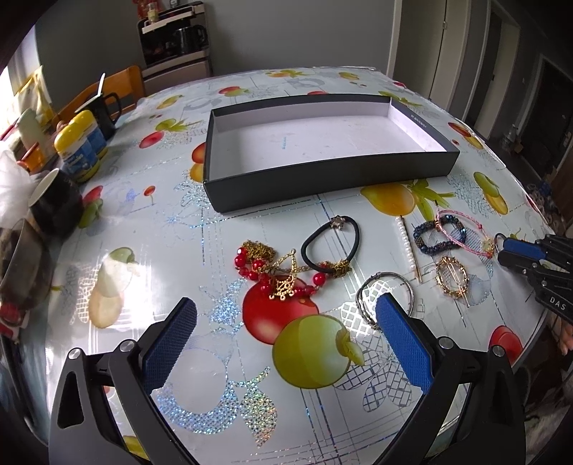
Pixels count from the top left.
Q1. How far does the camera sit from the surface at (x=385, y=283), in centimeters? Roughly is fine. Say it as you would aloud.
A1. Sixteen centimetres.

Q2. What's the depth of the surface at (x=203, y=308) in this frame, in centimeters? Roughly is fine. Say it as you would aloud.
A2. Fifteen centimetres.

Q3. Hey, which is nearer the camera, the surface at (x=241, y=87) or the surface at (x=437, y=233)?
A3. The surface at (x=437, y=233).

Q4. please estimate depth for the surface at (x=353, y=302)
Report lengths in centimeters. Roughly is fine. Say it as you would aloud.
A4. Fifteen centimetres.

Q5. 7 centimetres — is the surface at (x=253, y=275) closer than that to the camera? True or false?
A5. False.

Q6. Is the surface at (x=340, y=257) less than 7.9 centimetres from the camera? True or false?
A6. False.

